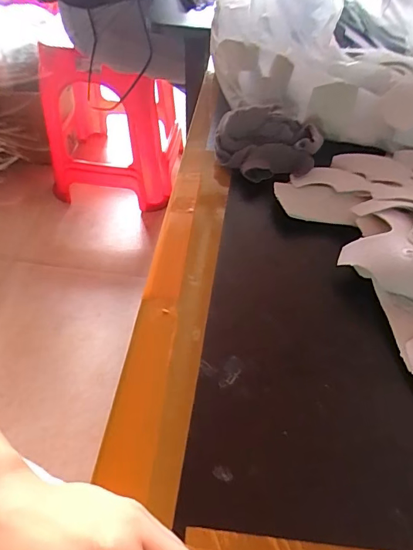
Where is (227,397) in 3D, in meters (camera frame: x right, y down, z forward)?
(0.012, 0.071, 0.254)

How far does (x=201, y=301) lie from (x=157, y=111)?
1507 millimetres

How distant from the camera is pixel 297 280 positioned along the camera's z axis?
1.018 feet

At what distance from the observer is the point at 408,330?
0.276 meters

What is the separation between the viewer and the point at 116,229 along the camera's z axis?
1431mm

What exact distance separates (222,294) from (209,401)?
0.077 m

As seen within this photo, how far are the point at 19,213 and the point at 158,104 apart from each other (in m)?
0.629

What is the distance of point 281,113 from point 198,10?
40.7 cm

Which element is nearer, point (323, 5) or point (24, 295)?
point (323, 5)

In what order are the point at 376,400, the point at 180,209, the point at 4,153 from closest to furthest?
1. the point at 376,400
2. the point at 180,209
3. the point at 4,153

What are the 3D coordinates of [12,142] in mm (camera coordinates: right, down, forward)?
(-661, -453, 1505)

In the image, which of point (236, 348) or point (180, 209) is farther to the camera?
point (180, 209)

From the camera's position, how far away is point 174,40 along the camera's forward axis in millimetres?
889

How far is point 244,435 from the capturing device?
0.241m

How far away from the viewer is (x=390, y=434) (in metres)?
0.245

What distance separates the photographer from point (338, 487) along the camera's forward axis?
0.224 m

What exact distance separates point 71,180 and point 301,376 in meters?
1.286

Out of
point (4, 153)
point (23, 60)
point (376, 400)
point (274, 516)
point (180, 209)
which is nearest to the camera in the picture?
point (274, 516)

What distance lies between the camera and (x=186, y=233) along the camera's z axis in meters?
0.344

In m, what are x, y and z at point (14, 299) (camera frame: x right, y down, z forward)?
(-0.512, 0.065, 1.176)

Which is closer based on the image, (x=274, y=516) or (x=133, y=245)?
(x=274, y=516)

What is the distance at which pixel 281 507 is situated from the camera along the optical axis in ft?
0.716

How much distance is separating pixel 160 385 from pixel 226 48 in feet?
1.072
